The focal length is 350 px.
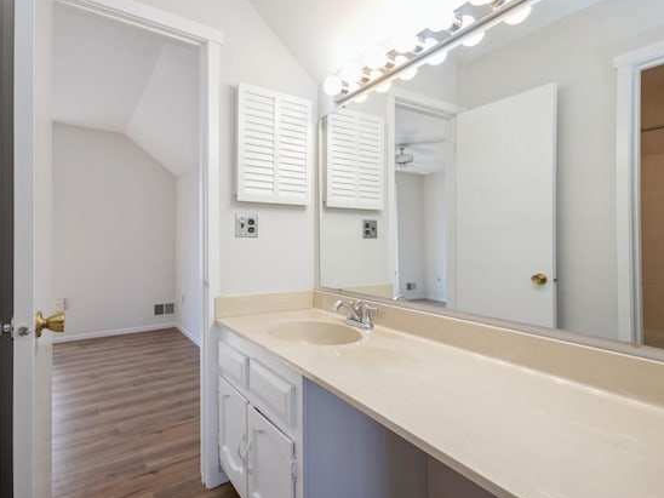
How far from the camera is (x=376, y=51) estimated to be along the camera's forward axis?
1.52m

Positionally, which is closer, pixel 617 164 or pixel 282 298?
pixel 617 164

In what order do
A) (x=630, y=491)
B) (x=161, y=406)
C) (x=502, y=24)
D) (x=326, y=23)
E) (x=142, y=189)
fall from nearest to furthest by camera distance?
(x=630, y=491) → (x=502, y=24) → (x=326, y=23) → (x=161, y=406) → (x=142, y=189)

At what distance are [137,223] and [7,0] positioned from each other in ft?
12.4

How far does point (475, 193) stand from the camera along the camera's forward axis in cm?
124

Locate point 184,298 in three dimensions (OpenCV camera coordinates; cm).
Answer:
(-179, 60, 411)

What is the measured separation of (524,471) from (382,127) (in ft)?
4.65

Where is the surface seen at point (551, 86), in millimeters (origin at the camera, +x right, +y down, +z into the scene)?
(641, -475, 1037)

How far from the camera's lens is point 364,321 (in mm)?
1461

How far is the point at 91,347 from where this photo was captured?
139 inches

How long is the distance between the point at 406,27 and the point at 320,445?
1.55m

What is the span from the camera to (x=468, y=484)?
1.16 m

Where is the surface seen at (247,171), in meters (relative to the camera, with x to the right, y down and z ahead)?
(-0.40, -0.37, 1.62)

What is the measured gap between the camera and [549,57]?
1043 mm

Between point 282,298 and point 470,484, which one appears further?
point 282,298

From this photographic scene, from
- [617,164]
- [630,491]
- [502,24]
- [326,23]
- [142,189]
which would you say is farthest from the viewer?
[142,189]

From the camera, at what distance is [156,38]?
1490 millimetres

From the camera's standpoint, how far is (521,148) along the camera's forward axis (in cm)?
112

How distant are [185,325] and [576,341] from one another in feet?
13.1

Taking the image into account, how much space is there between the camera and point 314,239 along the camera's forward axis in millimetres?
1866

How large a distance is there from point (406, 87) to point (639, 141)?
85 cm

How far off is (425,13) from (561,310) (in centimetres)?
115

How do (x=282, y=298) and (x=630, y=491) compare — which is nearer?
(x=630, y=491)
